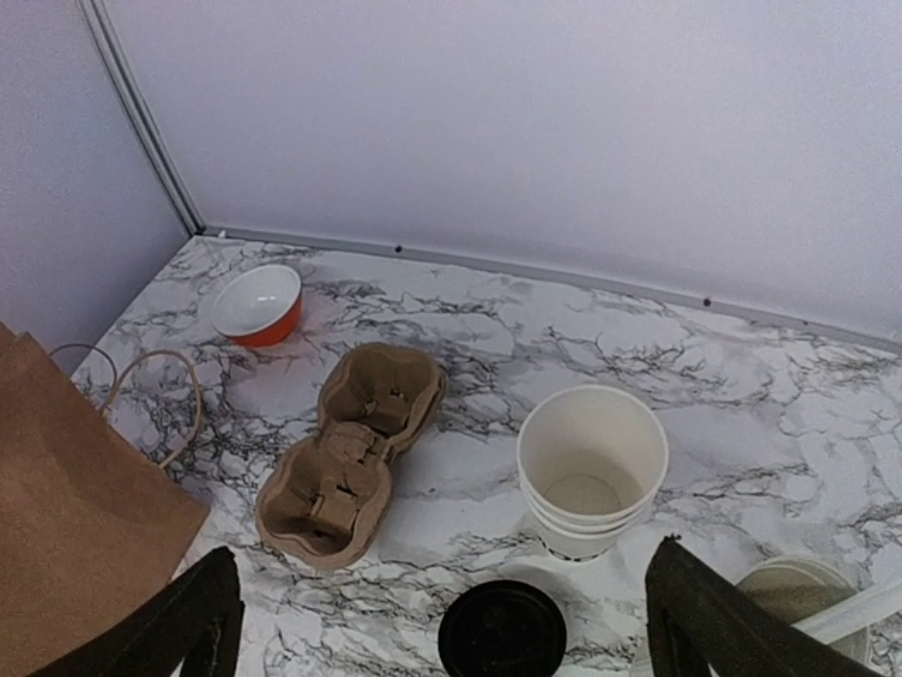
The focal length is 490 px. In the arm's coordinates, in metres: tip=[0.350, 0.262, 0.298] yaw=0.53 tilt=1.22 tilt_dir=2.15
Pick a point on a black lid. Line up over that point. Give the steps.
Black lid: pixel (502, 628)
Going straight down, the gripper lands at: (500, 669)
Error right in the image: about 0.004 m
Error up in the image: about 0.031 m
Image right, in the arm's axes = (cos(yaw), sin(yaw)) = (cos(0.53), sin(0.53)) = (0.863, 0.506)
Image up, in the arm's axes = (-sin(yaw), cos(yaw)) = (-0.506, 0.863)
Move = error right * image right + error up * image up = 0.004 * (0.863, 0.506) + 0.031 * (-0.506, 0.863) = (-0.012, 0.029) m
New position = tip + move = (0.350, 0.262) + (-0.012, 0.029) = (0.338, 0.291) m
Length of the move = sqrt((-0.012)^2 + 0.029^2) = 0.031 m
Lined up before moving (within 0.02 m)? 0.031 >= 0.02, so no
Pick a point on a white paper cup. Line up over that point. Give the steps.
White paper cup: pixel (594, 454)
Going straight down, the gripper lands at: (500, 669)
Error right in the image: about 0.081 m
Error up in the image: about 0.138 m
Image right, in the arm's axes = (cos(yaw), sin(yaw)) = (cos(0.53), sin(0.53)) = (0.863, 0.506)
Image up, in the arm's axes = (-sin(yaw), cos(yaw)) = (-0.506, 0.863)
Move = error right * image right + error up * image up = 0.081 * (0.863, 0.506) + 0.138 * (-0.506, 0.863) = (0.000, 0.160) m
New position = tip + move = (0.350, 0.262) + (0.000, 0.160) = (0.350, 0.422) m
Length of the move = sqrt(0.000^2 + 0.160^2) = 0.160 m
Lined up before moving (within 0.02 m)? 0.160 >= 0.02, so no
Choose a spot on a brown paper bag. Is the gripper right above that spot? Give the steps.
Brown paper bag: pixel (99, 529)
Going straight down, the gripper lands at: (500, 669)
Error right in the image: about -0.305 m
Error up in the image: about 0.071 m
Image right, in the arm's axes = (cos(yaw), sin(yaw)) = (cos(0.53), sin(0.53)) = (0.863, 0.506)
Image up, in the arm's axes = (-sin(yaw), cos(yaw)) = (-0.506, 0.863)
Move = error right * image right + error up * image up = -0.305 * (0.863, 0.506) + 0.071 * (-0.506, 0.863) = (-0.299, -0.093) m
New position = tip + move = (0.350, 0.262) + (-0.299, -0.093) = (0.051, 0.169) m
Length of the move = sqrt((-0.299)^2 + (-0.093)^2) = 0.313 m
Lined up (within 0.02 m)? 0.313 >= 0.02, so no
